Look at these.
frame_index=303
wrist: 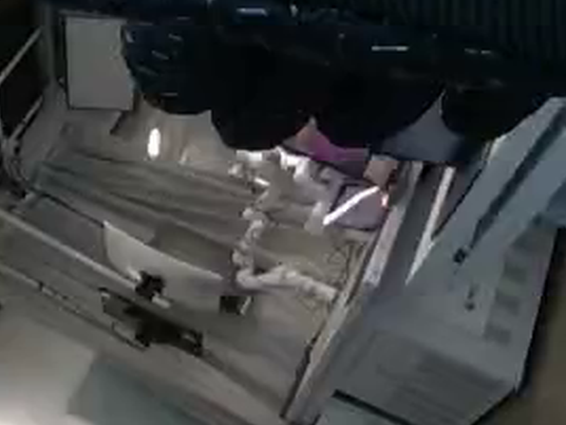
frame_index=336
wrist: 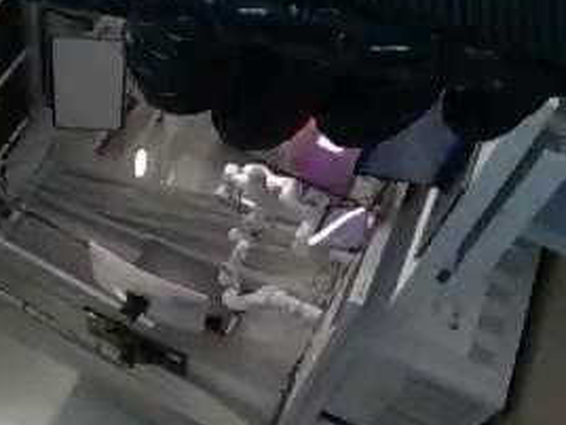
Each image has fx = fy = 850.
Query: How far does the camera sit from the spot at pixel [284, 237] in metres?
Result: Somewhere near 4.32 metres.
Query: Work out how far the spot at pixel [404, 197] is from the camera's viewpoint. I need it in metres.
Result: Roughly 3.24 metres from the viewpoint.
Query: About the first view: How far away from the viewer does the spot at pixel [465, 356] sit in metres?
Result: It's 3.14 metres away.
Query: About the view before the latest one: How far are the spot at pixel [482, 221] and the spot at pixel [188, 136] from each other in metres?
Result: It's about 3.35 metres.
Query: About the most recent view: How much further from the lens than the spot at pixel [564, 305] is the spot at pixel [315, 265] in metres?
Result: I'd say 1.25 metres.
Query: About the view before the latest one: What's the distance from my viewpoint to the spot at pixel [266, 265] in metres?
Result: About 4.35 metres.
